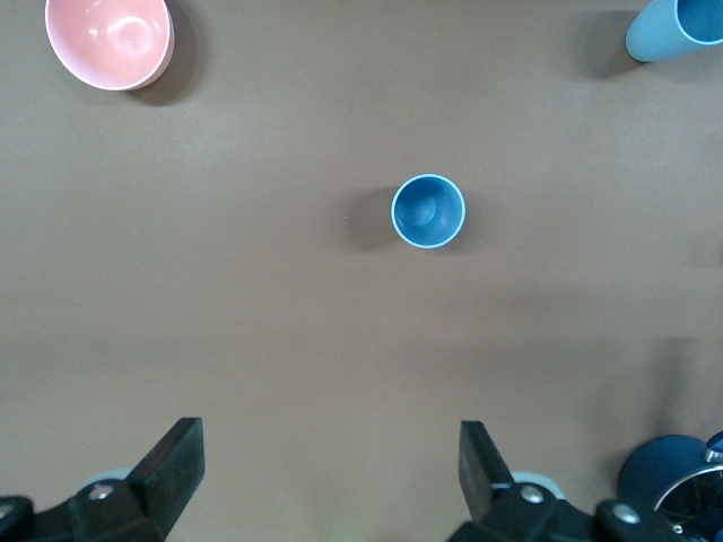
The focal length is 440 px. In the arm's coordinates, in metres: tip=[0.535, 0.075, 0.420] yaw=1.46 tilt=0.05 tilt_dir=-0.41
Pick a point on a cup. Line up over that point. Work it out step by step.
Cup: pixel (427, 203)
Spot straight below the gripper: (357, 266)
Error right in the image: about 0.092 m
Error up in the image: about 0.081 m
Image right, in the arm's axes = (cos(yaw), sin(yaw)) = (cos(1.46), sin(1.46)) = (0.111, 0.994)
Image up, in the arm's axes = (-sin(yaw), cos(yaw)) = (-0.994, 0.111)
Move = error right * image right + error up * image up = 0.092 * (0.111, 0.994) + 0.081 * (-0.994, 0.111) = (-0.070, 0.100) m
New position = tip + move = (0.535, 0.075) + (-0.070, 0.100) = (0.465, 0.175) m
Length of the move = sqrt((-0.070)^2 + 0.100^2) = 0.122 m
Lined up already (within 0.02 m)? 0.122 >= 0.02, so no
